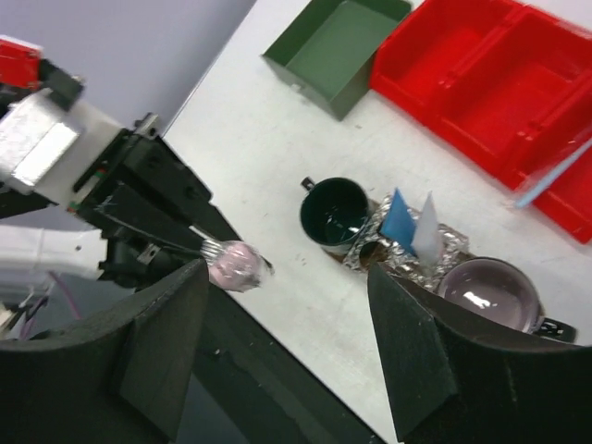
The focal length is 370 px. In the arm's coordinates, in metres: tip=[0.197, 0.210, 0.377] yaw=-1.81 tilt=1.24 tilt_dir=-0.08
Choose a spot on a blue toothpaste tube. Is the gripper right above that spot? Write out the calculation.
Blue toothpaste tube: pixel (400, 223)
Where the gripper would land: (414, 322)
Offset right in the image ≈ 0.016 m, ignoring height (the point only appears left of the landing spot because of the viewpoint)
Offset up in the image ≈ 0.084 m
Image right, in the arm's axes = (cos(yaw), sin(yaw)) = (cos(-1.81), sin(-1.81)) = (-0.237, -0.972)
Image up, in the arm's axes = (-sin(yaw), cos(yaw)) = (0.972, -0.237)
Move = offset right × image right + offset up × image up = 0.016 × (-0.237, -0.972) + 0.084 × (0.972, -0.237) = (0.078, -0.035) m
New position = tip + move = (0.197, 0.210) + (0.078, -0.035) = (0.275, 0.175) m
Distance to move = √(0.078² + (-0.035)²) = 0.085 m
Lined up (within 0.02 m)? 0.085 ≥ 0.02, so no
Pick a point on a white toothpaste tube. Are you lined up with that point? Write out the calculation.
White toothpaste tube: pixel (427, 230)
Where the gripper would land: (414, 322)
Offset right in the image ≈ 0.042 m
Offset up in the image ≈ 0.068 m
Image right, in the arm's axes = (cos(yaw), sin(yaw)) = (cos(-1.81), sin(-1.81)) = (-0.237, -0.972)
Image up, in the arm's axes = (-sin(yaw), cos(yaw)) = (0.972, -0.237)
Move = offset right × image right + offset up × image up = 0.042 × (-0.237, -0.972) + 0.068 × (0.972, -0.237) = (0.056, -0.057) m
New position = tip + move = (0.197, 0.210) + (0.056, -0.057) = (0.253, 0.153) m
Distance to move = √(0.056² + (-0.057)²) = 0.080 m
Lined up (within 0.02 m)? 0.080 ≥ 0.02, so no
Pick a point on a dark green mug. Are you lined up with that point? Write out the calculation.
Dark green mug: pixel (335, 211)
Where the gripper would land: (414, 322)
Offset right in the image ≈ -0.089 m
Offset up in the image ≈ 0.154 m
Image right, in the arm's axes = (cos(yaw), sin(yaw)) = (cos(-1.81), sin(-1.81)) = (-0.237, -0.972)
Image up, in the arm's axes = (-sin(yaw), cos(yaw)) = (0.972, -0.237)
Move = offset right × image right + offset up × image up = -0.089 × (-0.237, -0.972) + 0.154 × (0.972, -0.237) = (0.171, 0.050) m
New position = tip + move = (0.197, 0.210) + (0.171, 0.050) = (0.368, 0.260) m
Distance to move = √(0.171² + 0.050²) = 0.178 m
Lined up (within 0.02 m)? 0.178 ≥ 0.02, so no
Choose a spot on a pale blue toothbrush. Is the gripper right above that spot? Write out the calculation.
Pale blue toothbrush: pixel (555, 170)
Where the gripper would land: (414, 322)
Offset right in the image ≈ 0.179 m
Offset up in the image ≈ 0.157 m
Image right, in the arm's axes = (cos(yaw), sin(yaw)) = (cos(-1.81), sin(-1.81)) = (-0.237, -0.972)
Image up, in the arm's axes = (-sin(yaw), cos(yaw)) = (0.972, -0.237)
Move = offset right × image right + offset up × image up = 0.179 × (-0.237, -0.972) + 0.157 × (0.972, -0.237) = (0.110, -0.211) m
New position = tip + move = (0.197, 0.210) + (0.110, -0.211) = (0.307, -0.001) m
Distance to move = √(0.110² + (-0.211)²) = 0.238 m
Lined up (within 0.02 m)? 0.238 ≥ 0.02, so no
